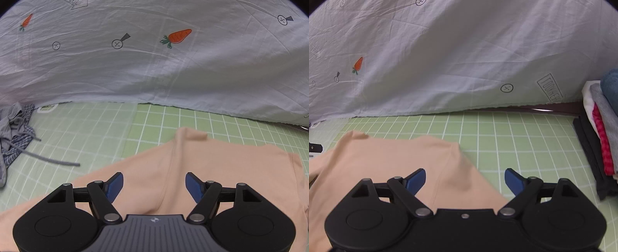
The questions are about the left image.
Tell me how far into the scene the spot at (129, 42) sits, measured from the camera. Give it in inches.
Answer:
11.0 in
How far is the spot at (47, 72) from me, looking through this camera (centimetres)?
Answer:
32.1 cm
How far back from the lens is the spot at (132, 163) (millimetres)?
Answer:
253 mm
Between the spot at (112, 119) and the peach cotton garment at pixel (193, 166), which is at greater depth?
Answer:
The spot at (112, 119)
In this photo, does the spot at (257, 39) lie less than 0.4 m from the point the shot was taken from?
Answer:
Yes
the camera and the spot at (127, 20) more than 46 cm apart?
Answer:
No
